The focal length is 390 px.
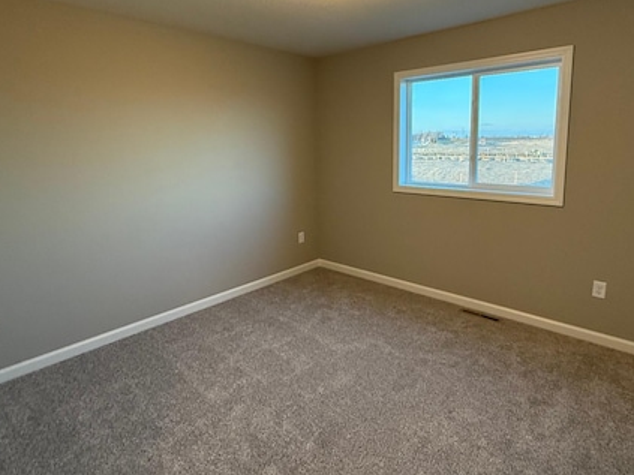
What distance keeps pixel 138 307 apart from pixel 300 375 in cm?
137

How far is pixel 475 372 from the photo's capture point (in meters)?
2.42

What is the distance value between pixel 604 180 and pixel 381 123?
179 centimetres

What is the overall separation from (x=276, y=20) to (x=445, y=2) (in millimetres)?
1180

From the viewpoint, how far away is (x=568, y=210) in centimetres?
261

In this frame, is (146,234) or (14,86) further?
(146,234)

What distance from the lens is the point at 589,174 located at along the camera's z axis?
2.47m

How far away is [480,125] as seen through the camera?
296cm

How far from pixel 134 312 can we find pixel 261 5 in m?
2.35

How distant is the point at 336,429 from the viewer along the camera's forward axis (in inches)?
79.1

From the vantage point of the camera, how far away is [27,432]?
203 cm

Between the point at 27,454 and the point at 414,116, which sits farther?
the point at 414,116

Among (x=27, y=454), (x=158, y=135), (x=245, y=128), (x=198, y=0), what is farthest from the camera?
(x=245, y=128)

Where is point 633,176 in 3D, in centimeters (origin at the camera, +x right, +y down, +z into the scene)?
(195, -39, 231)

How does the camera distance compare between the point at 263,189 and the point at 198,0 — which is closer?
the point at 198,0

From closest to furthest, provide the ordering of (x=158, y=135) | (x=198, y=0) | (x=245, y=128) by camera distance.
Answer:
(x=198, y=0) → (x=158, y=135) → (x=245, y=128)

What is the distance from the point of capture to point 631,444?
186 centimetres

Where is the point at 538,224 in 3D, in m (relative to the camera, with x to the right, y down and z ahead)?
(1.60, -0.12, 2.76)

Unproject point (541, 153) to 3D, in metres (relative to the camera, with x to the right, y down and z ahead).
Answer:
(1.63, -0.62, 2.71)

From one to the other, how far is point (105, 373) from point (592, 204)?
128 inches

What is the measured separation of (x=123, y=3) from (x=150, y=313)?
217cm

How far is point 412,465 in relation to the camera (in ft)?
5.88

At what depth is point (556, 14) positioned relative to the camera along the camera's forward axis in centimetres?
237
